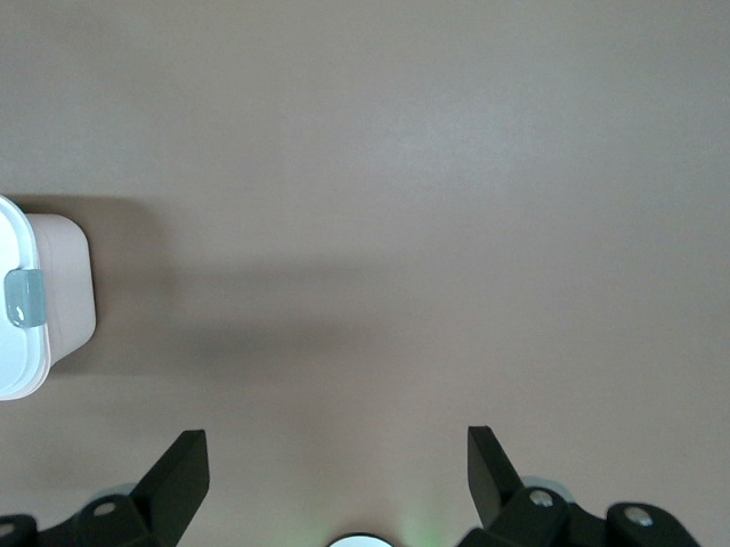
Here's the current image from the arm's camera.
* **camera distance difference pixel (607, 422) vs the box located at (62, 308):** 88 mm.
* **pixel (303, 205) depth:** 608 mm.
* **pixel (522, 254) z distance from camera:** 609 mm.
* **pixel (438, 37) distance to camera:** 559 mm.
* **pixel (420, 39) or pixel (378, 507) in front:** Pixel (420, 39).
